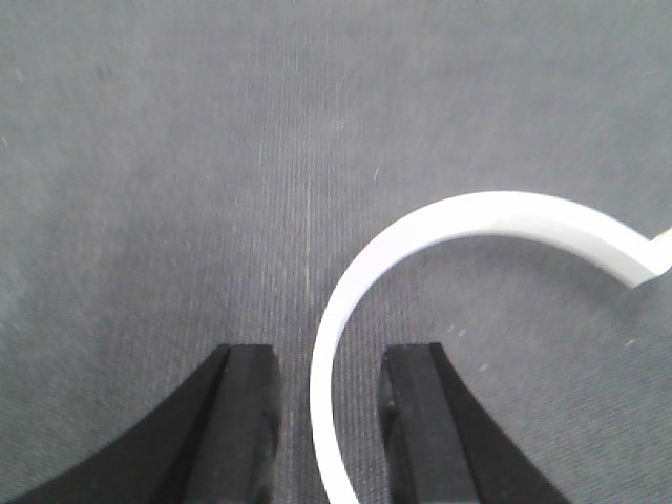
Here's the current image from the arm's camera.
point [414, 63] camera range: 29 cm
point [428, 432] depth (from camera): 8 cm
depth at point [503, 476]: 7 cm
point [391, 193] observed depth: 25 cm
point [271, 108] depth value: 27 cm
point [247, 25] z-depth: 29 cm
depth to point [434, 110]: 27 cm
